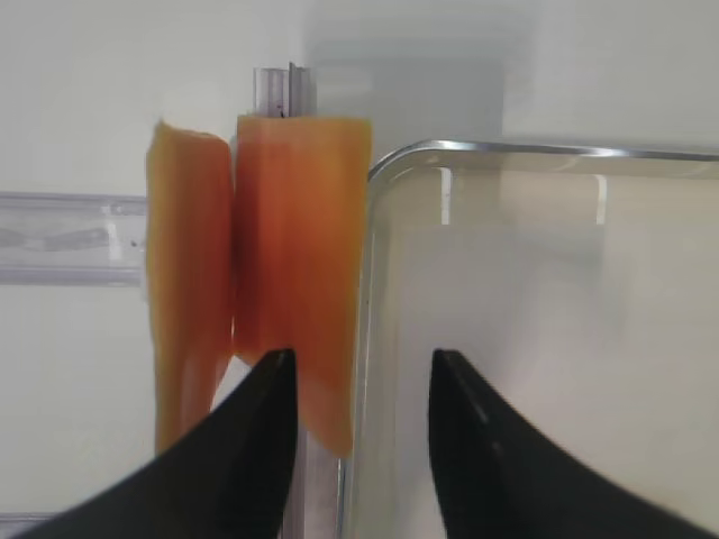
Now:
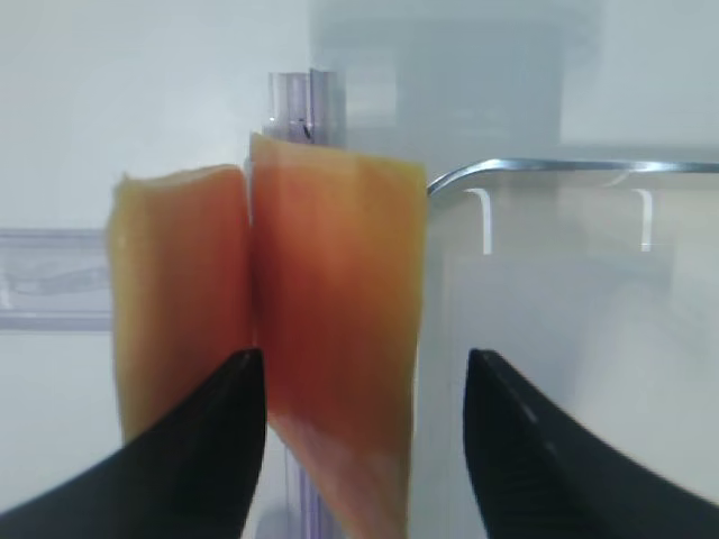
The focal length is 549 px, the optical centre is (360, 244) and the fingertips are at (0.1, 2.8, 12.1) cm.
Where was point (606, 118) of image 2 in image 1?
[542, 116]
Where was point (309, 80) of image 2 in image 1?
[288, 75]
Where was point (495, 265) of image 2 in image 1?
[442, 234]
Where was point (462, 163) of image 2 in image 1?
[411, 143]
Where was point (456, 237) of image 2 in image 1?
[406, 210]
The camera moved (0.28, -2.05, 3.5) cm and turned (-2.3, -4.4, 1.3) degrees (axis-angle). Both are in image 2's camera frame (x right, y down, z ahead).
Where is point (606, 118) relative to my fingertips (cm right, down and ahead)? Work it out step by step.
In image 1: (542, 116)
Lens distortion: small
Corrected for the turn = (542, 116) rotated by (2.3, 4.4, -1.3) degrees = (589, 84)
Shift in y = 84 - 118 = -34 px
Pixels from centre = 84 - 244 = -160 px
Depth = (focal length * move down - pixels from centre * move ahead) / shift = (549 * (-2.05) - (-160) * 3.5) / (-34) = (-1125.45 - (-560)) / (-34) = -565.45 / (-34) = 16.6 cm
Right of the camera = (x - centre x) * depth / focal length = (606 - 360) * 16.6 / 549 = 7.4 cm
Down from the camera = (y - centre y) * depth / focal length = (118 - 244) * 16.6 / 549 = -3.8 cm
Offset = (right, down, depth) - fingertips = (7.4, -3.8, 16.6) - (0.1, 2.8, 12.1) = (7.3, -6.6, 4.5) cm
Between the fingers? no
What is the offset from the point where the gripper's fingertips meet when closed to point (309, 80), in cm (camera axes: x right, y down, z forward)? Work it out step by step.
In image 1: (288, 75)
Lens distortion: small
Corrected for the turn = (288, 75) rotated by (2.3, 4.4, -1.3) degrees = (326, 53)
Shift in y = 53 - 80 = -27 px
Pixels from centre = 53 - 244 = -191 px
Depth = (focal length * move down - pixels from centre * move ahead) / shift = (549 * (-2.05) - (-191) * 3.5) / (-27) = (-1125.45 - (-668.5)) / (-27) = -456.95 / (-27) = 16.9 cm
Right of the camera = (x - centre x) * depth / focal length = (309 - 360) * 16.9 / 549 = -1.6 cm
Down from the camera = (y - centre y) * depth / focal length = (80 - 244) * 16.9 / 549 = -5.0 cm
Offset = (right, down, depth) - fingertips = (-1.6, -5.0, 16.9) - (0.1, 2.8, 12.1) = (-1.7, -7.8, 4.8) cm
Between the fingers? no
